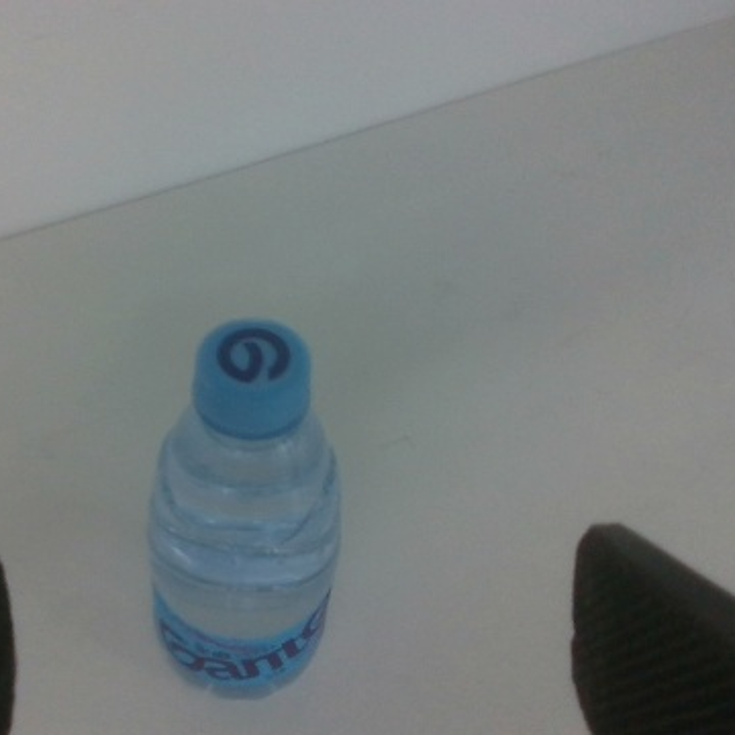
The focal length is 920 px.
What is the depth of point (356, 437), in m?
0.459
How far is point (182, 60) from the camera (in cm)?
48.5
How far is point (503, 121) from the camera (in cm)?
65.6
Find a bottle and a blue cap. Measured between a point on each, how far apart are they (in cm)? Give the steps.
Bottle: pixel (243, 531), depth ≈ 27.8 cm
Blue cap: pixel (254, 356), depth ≈ 25.6 cm
Gap across the image ≈ 5.3 cm
Depth gap = 27.8 - 25.6 = 2.2 cm
Straight-line distance = √(gap across the image² + depth gap²) = √(5.3² + 2.2²) = 5.7 cm
